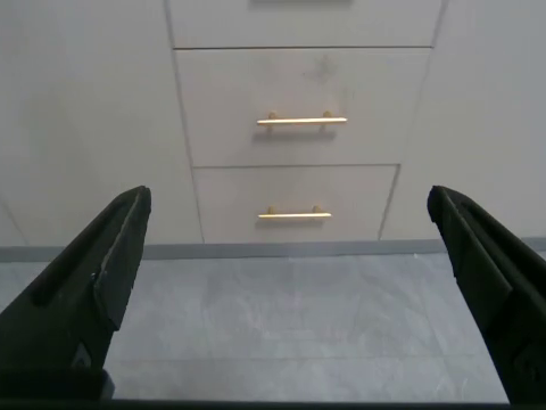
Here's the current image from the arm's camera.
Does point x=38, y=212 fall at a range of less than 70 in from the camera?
yes

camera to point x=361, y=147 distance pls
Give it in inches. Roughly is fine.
around 28 in

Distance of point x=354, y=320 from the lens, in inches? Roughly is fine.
around 31 in

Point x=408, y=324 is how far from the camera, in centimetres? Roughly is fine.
around 79 cm

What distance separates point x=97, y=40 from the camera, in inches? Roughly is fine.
around 21 in

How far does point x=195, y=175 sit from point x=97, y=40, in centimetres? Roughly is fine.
around 28 cm

